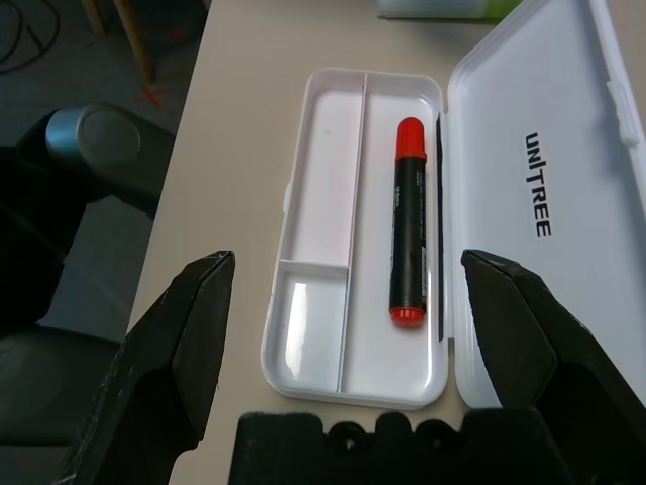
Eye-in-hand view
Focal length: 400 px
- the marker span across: 17 mm.
